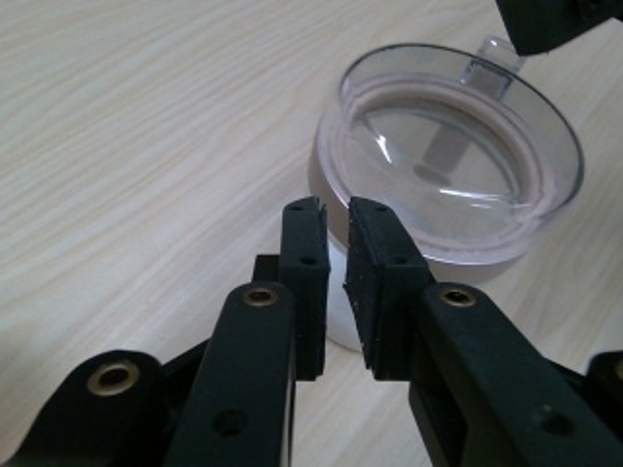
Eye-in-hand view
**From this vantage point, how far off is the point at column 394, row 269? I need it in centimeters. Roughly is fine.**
About 8 centimeters.

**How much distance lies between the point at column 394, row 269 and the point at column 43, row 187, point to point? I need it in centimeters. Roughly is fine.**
About 21 centimeters.

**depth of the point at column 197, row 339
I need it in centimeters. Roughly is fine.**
About 19 centimeters.

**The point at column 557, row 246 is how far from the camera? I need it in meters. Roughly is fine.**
About 0.24 meters.

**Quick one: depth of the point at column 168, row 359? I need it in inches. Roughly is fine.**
About 7 inches.

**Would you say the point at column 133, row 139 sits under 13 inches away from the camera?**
Yep.

